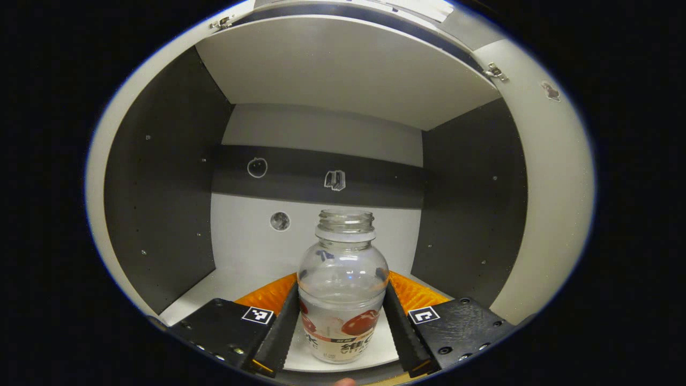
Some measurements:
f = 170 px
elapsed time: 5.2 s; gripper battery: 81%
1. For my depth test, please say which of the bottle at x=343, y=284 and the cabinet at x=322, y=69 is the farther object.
cabinet
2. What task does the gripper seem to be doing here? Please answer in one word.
Grasping
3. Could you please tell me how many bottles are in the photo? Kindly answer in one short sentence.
There is one bottle in the photo.
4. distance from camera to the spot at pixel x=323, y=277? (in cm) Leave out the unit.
9.0
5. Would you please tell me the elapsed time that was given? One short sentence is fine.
The elapsed time given is 5.2 s.
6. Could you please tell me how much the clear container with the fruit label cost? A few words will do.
Sorry, I can't tell its price.
